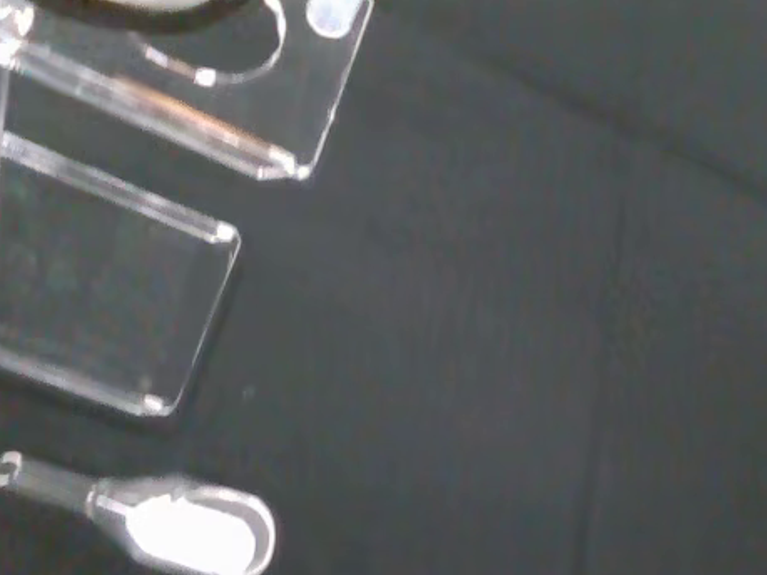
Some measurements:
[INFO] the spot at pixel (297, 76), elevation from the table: 186 millimeters
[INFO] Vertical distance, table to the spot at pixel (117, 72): 179 millimeters
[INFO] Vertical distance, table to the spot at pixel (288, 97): 185 millimeters
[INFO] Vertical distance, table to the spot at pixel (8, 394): 0 millimeters
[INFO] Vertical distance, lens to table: 419 millimeters
